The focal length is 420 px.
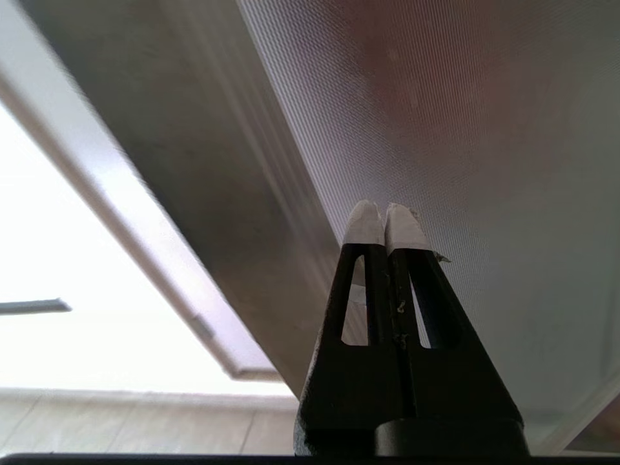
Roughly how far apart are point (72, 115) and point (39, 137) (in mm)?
104

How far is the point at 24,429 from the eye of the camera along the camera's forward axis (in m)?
1.86

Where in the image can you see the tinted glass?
(513, 130)

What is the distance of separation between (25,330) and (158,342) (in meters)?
0.58

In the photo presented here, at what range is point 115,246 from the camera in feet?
3.65

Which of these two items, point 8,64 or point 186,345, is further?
point 186,345

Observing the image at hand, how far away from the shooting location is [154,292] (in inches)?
47.28

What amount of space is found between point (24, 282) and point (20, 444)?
2.503 feet

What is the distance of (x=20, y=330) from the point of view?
1611 mm

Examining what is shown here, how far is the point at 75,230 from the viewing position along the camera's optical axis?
111.4cm

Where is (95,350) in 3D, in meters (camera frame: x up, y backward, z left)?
(-0.420, -1.550, 0.757)

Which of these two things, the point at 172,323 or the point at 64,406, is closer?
the point at 172,323

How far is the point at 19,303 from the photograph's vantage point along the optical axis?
1.60m

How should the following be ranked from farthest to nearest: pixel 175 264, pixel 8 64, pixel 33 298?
pixel 33 298 → pixel 175 264 → pixel 8 64

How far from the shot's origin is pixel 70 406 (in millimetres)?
1866

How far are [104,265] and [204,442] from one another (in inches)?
29.26

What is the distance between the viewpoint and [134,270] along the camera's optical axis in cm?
116.0

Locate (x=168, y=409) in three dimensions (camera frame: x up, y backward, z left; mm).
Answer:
(-685, -1657, 540)
